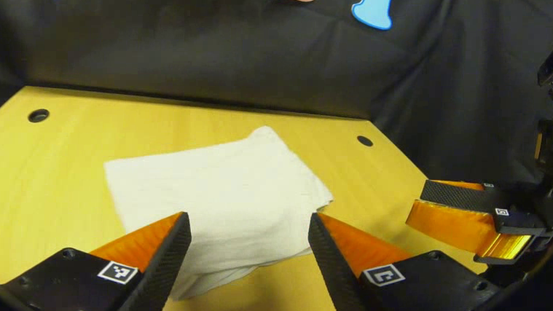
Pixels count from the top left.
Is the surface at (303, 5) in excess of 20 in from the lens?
No.
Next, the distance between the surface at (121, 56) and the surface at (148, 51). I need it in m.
The distance is about 0.053 m.
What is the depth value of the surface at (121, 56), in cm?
Somewhere near 30.3 cm.
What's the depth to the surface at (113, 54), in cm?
It's 29.4 cm away.
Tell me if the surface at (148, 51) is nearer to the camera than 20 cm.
No.
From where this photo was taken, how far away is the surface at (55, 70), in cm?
Estimated at 26.3 cm.
